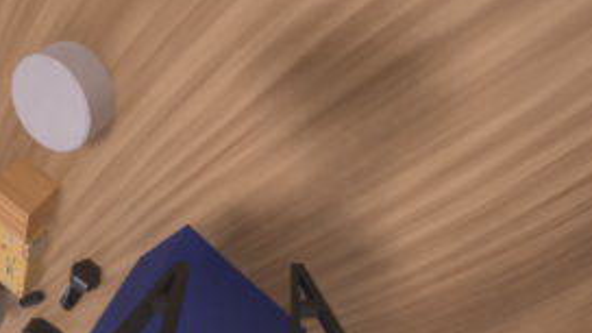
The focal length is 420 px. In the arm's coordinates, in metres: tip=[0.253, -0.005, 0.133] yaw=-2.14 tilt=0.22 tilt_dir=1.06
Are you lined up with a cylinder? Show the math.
Cylinder: pixel (62, 96)
Where the gripper would land: (285, 160)
Offset right in the image ≈ -0.088 m
Offset up in the image ≈ 0.032 m
Image right, in the arm's axes = (cos(yaw), sin(yaw)) = (cos(-2.14), sin(-2.14)) = (-0.539, -0.842)
Image up, in the arm's axes = (-sin(yaw), cos(yaw)) = (0.842, -0.539)
Move = offset right · image right + offset up · image up = -0.088 · (-0.539, -0.842) + 0.032 · (0.842, -0.539) = (0.074, 0.057) m
New position = tip + move = (0.253, -0.005) + (0.074, 0.057) = (0.327, 0.052) m
Length of the move = √(0.074² + 0.057²) = 0.093 m
Lined up (within 0.02 m)? 0.093 ≥ 0.02, so no
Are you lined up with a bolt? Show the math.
Bolt: pixel (83, 281)
Where the gripper would land: (285, 160)
Offset right in the image ≈ -0.124 m
Offset up in the image ≈ -0.092 m
Image right, in the arm's axes = (cos(yaw), sin(yaw)) = (cos(-2.14), sin(-2.14)) = (-0.539, -0.842)
Image up, in the arm's axes = (-sin(yaw), cos(yaw)) = (0.842, -0.539)
Move = offset right · image right + offset up · image up = -0.124 · (-0.539, -0.842) + (-0.092) · (0.842, -0.539) = (-0.011, 0.154) m
New position = tip + move = (0.253, -0.005) + (-0.011, 0.154) = (0.242, 0.149) m
Length of the move = √((-0.011)² + 0.154²) = 0.154 m
Lined up (within 0.02 m)? 0.154 ≥ 0.02, so no
